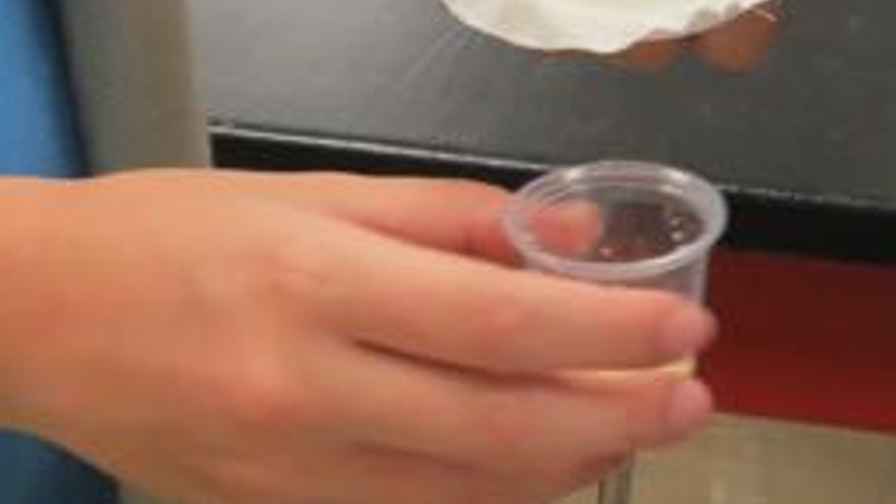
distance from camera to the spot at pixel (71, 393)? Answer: roughly 0.872 metres
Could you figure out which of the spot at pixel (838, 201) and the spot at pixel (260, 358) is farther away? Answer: the spot at pixel (838, 201)
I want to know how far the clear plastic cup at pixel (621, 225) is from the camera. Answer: roughly 0.966 metres
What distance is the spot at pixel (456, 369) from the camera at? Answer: roughly 0.866 metres
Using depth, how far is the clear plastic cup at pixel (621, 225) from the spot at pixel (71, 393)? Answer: roughly 0.160 metres
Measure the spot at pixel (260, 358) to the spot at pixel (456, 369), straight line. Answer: roughly 0.044 metres
